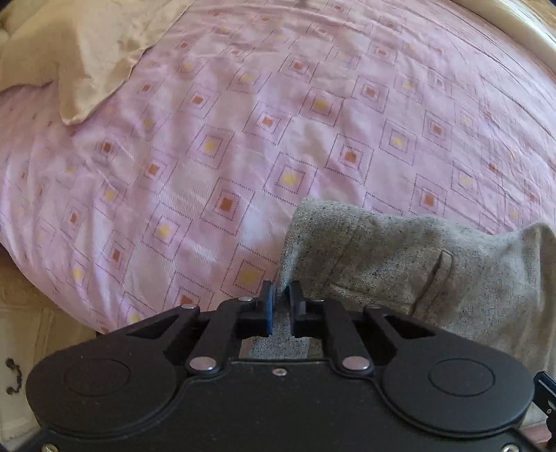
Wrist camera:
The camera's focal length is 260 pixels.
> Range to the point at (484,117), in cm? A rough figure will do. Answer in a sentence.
The range from the camera to the point at (484,117) is 24cm.
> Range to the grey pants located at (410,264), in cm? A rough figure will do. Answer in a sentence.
The range from the camera to the grey pants located at (410,264) is 15cm.
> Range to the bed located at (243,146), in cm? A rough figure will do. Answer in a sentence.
The range from the camera to the bed located at (243,146) is 23cm.
